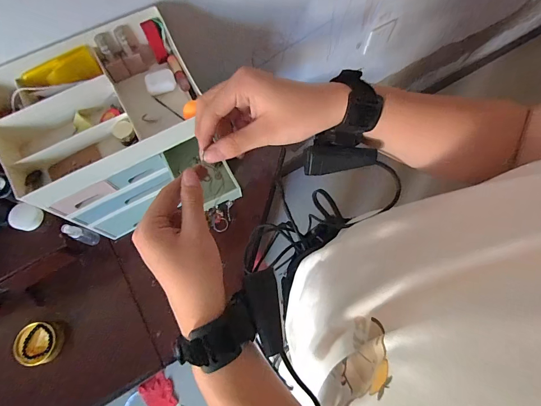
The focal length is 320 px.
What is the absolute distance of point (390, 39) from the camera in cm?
100.5

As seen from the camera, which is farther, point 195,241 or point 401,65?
point 401,65

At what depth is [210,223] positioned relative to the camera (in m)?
0.76

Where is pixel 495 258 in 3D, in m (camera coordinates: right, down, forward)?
(0.135, 0.033, 0.189)

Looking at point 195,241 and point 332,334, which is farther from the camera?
point 332,334

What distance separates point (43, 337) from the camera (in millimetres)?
646

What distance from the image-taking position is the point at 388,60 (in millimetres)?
1111

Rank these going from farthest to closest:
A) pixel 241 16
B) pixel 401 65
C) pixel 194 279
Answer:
pixel 401 65 → pixel 241 16 → pixel 194 279

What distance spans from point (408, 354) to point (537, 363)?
0.240 feet

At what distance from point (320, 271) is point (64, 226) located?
0.55 metres

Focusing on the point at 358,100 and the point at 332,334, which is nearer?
the point at 358,100

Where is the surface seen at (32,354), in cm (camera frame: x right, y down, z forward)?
(-48.2, 30.7, 64.0)

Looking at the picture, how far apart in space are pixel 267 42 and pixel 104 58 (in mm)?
381

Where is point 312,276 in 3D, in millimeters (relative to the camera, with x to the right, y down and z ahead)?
(55, 96, 412)

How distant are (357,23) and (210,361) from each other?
94.1cm

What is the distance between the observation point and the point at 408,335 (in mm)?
210

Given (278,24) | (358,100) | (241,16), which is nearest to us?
(358,100)

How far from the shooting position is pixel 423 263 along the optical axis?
0.803 feet

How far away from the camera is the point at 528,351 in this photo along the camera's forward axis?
145mm

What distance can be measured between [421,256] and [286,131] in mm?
153

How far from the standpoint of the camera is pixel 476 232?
21.8cm

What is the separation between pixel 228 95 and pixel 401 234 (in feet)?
0.67

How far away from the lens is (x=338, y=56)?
0.96 meters
